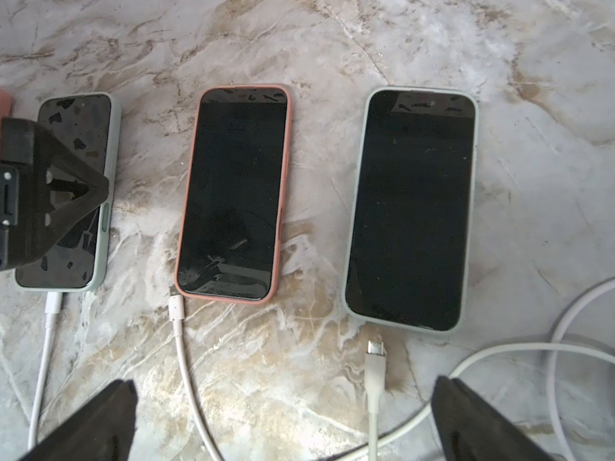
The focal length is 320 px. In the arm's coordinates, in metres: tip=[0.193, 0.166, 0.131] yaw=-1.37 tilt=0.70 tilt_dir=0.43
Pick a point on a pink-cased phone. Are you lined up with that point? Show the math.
Pink-cased phone: at (274, 278)
Spot straight below the gripper: (323, 338)
Gap right in the picture ~ -0.031 m
Gap up in the picture ~ 0.036 m
Picture right, in the arm's axes = (cos(yaw), sin(yaw)) = (cos(-1.37), sin(-1.37)) = (0.199, -0.980)
Picture up, in the arm's axes = (-sin(yaw), cos(yaw)) = (0.980, 0.199)
Move = gap right * picture right + gap up * picture up = -0.031 * (0.199, -0.980) + 0.036 * (0.980, 0.199) = (0.029, 0.038) m
Goal = tip + move = (0.193, 0.166) + (0.029, 0.038) = (0.222, 0.204) m
Length of the move = sqrt(0.029**2 + 0.038**2) = 0.048 m
Lined up (within 0.02 m)? 0.048 >= 0.02, so no
